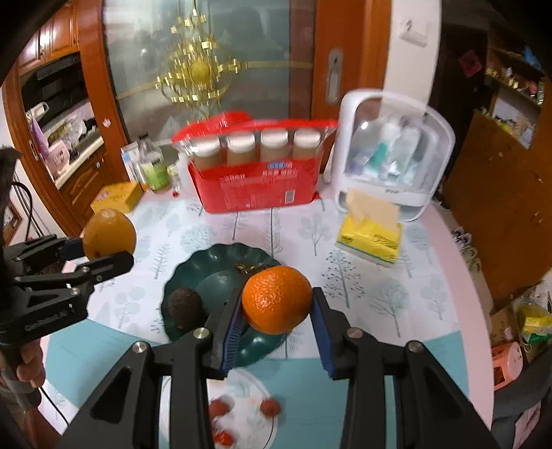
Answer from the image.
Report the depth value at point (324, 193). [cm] 55.9 cm, roughly.
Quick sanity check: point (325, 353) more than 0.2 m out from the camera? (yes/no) no
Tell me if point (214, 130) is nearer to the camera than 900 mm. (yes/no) yes
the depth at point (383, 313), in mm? It's roughly 342 mm from the lens.
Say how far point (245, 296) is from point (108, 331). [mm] 419 mm
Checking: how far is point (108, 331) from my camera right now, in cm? Point (108, 331) sits about 30.2 cm away.
